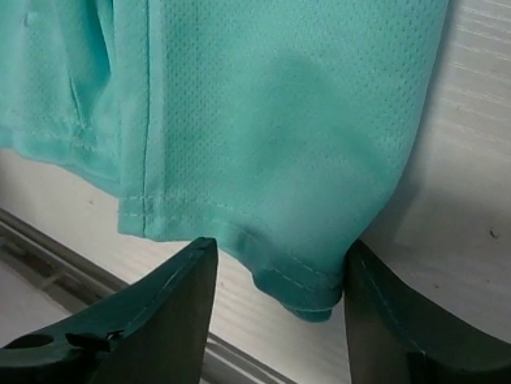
Robot, how far are your fingertips from the soft teal-turquoise cotton t-shirt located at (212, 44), in mm? No need to be exact. Reply in plain English. Measured at the fingertips, my distance to the soft teal-turquoise cotton t-shirt is 61 mm.
